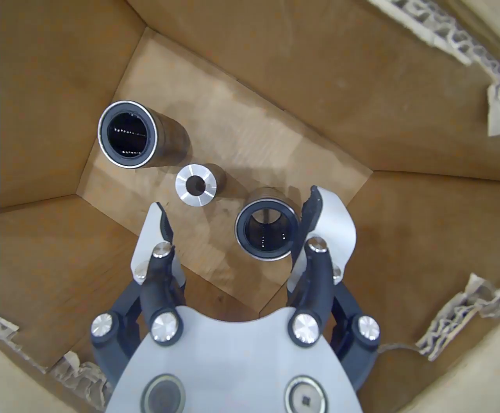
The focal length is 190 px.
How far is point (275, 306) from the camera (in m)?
0.219
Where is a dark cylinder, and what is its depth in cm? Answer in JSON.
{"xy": [134, 135], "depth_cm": 17.4}
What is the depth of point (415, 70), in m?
0.061
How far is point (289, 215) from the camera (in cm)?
13.8
